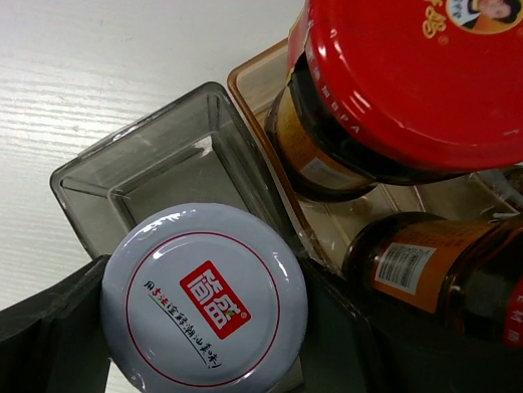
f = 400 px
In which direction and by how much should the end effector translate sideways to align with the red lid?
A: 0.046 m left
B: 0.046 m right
B: 0.046 m right
